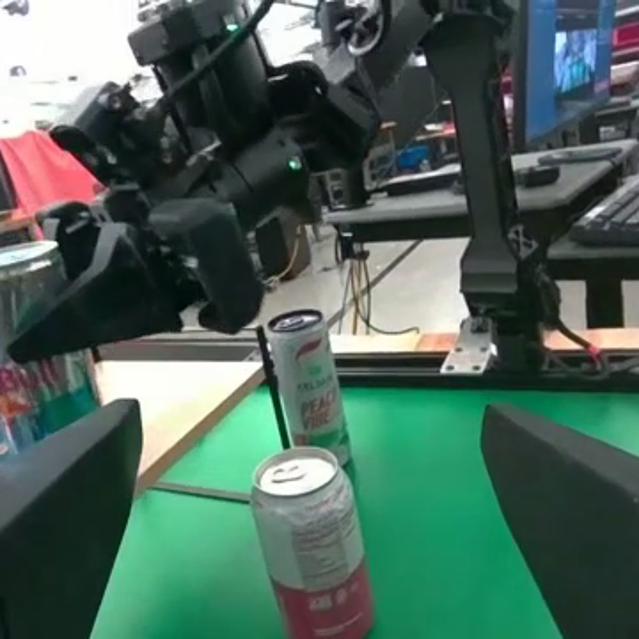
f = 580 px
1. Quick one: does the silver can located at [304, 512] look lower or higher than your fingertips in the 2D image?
Lower.
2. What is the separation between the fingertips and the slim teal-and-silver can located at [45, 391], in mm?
213 millimetres.
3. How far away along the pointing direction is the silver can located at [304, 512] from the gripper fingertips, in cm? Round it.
19 centimetres.
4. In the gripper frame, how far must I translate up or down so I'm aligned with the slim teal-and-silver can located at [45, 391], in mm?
74 millimetres down.
